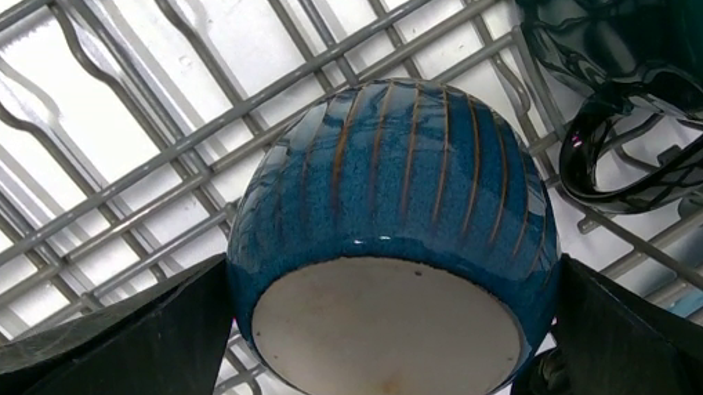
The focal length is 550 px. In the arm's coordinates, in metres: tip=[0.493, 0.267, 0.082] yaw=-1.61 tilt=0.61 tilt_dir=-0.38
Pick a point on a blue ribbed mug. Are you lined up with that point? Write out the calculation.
Blue ribbed mug: pixel (394, 247)
Where the gripper would land if lowered vertically: (393, 267)
Error right in the image ~ -0.007 m
Error up in the image ~ 0.022 m
Image right, in the arm's axes = (cos(yaw), sin(yaw)) = (cos(-1.61), sin(-1.61)) = (-0.039, -0.999)
Image up, in the arm's axes = (-sin(yaw), cos(yaw)) = (0.999, -0.039)
Move = error right * image right + error up * image up = -0.007 * (-0.039, -0.999) + 0.022 * (0.999, -0.039) = (0.022, 0.006) m
New position = tip + move = (0.493, 0.267) + (0.022, 0.006) = (0.515, 0.273) m
Length of the move = sqrt(0.022**2 + 0.006**2) = 0.023 m
Lined up (within 0.02 m)? 0.023 >= 0.02, so no
